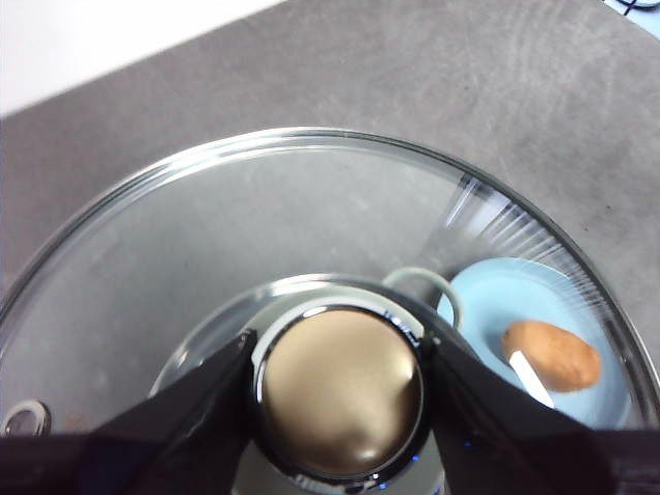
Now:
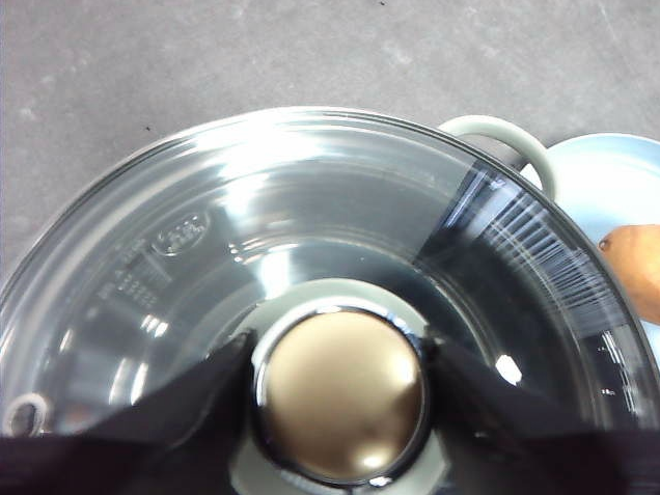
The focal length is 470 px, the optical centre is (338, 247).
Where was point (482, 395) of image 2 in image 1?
on the gripper
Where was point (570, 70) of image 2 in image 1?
[480, 207]
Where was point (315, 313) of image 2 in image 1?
moved
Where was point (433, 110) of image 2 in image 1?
[388, 241]
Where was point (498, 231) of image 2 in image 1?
hidden
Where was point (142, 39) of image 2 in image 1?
[178, 199]
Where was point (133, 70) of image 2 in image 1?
[173, 221]
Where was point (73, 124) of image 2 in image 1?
[131, 264]
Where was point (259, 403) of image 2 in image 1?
moved
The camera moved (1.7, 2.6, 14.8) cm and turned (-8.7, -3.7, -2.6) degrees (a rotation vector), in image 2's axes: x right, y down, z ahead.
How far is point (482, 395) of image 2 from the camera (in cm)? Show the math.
Match in image 1: it moves with the camera, so can't triangulate
Estimated depth ≈ 9.2 cm
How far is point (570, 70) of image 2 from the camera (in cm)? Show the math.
Match in image 1: (480, 207)
Lens distortion: small
With the camera's turn undone = (480, 207) rotated by (8.7, 3.7, 2.6) degrees = (521, 139)
Disparity in y = 139 - 70 = 69 px
Pixels from centre = 139 - 247 = -108 px
Depth = (focal length × move down - pixels from centre × move ahead) / disparity = (470 × 2.6 - (-108) × 14.8) / 69 = (1222 - (-1598.4)) / 69 = 2820.4 / 69 = 40.9 cm
